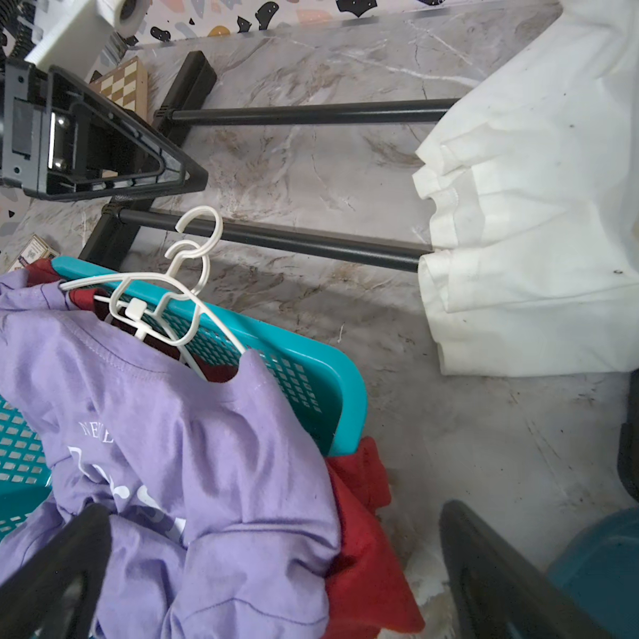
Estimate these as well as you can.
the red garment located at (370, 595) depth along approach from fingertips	2.7 centimetres
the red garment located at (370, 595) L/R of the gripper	right
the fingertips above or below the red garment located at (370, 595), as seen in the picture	above
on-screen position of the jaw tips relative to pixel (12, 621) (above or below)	above
